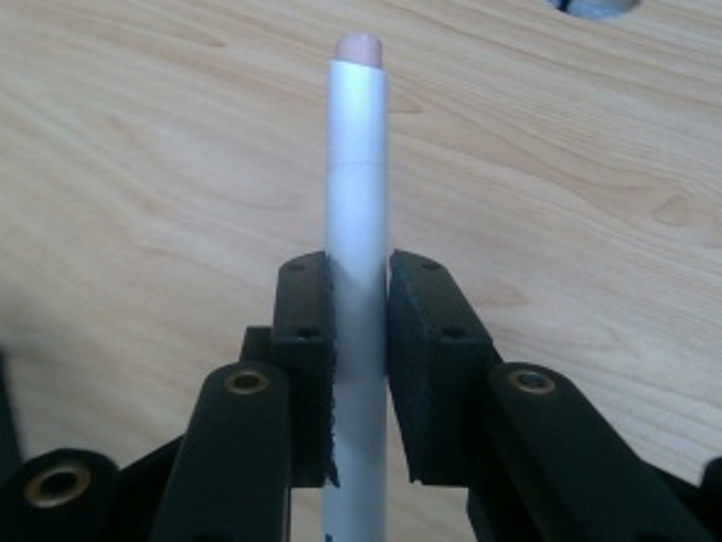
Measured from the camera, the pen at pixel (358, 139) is 100 mm away.
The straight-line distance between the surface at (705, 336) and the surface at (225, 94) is 209 mm.
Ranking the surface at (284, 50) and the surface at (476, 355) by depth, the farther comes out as the surface at (284, 50).
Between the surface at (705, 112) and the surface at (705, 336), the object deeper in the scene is the surface at (705, 112).
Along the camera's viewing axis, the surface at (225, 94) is 236 mm out.
